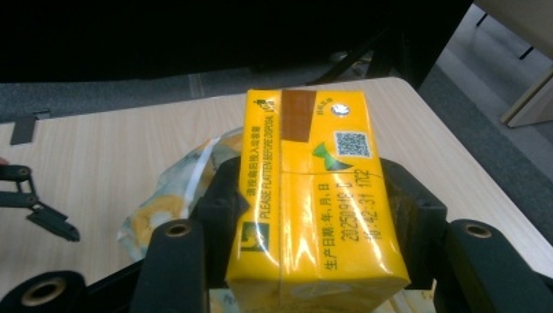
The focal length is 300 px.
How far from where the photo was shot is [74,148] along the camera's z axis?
352 mm

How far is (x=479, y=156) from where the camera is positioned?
125.7cm

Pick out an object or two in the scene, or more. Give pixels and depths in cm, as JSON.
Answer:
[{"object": "bag", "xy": [171, 196], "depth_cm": 24.2}]

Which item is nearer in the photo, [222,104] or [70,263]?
[70,263]

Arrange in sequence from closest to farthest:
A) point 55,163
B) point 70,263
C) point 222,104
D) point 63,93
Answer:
point 70,263
point 55,163
point 222,104
point 63,93

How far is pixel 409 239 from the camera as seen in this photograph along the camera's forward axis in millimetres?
74

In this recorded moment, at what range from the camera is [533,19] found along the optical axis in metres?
1.25

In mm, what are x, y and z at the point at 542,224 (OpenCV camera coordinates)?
(977, 251, 1070)

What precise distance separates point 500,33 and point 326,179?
2562 mm

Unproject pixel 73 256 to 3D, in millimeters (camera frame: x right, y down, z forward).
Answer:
(-188, 93, 275)

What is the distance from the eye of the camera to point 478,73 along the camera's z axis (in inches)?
65.23

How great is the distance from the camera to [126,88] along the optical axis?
1.32 metres

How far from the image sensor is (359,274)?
0.07 m

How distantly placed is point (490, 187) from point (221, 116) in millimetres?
357

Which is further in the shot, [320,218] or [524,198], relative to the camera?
[524,198]

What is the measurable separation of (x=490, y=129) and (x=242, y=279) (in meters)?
1.66

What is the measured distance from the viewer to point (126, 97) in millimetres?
1287

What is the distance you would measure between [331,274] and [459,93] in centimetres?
176.7
